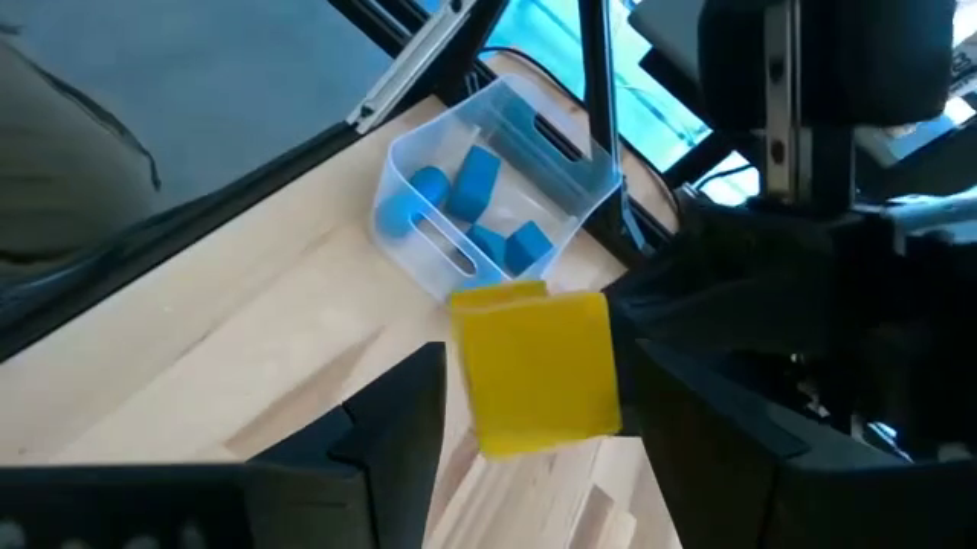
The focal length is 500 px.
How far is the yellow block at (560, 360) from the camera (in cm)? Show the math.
Physical size ≈ 3.0 cm
Endpoints: (466, 376), (612, 352)
Apparent size = √((612 − 466)² + (376 − 352)²) = 148 px
Distance from the camera = focal length × physical size ÷ apparent size = 500 × 3.0 ÷ 148 = 10.1 cm
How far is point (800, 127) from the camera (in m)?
0.12
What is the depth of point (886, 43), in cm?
10.1
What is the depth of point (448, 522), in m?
0.31
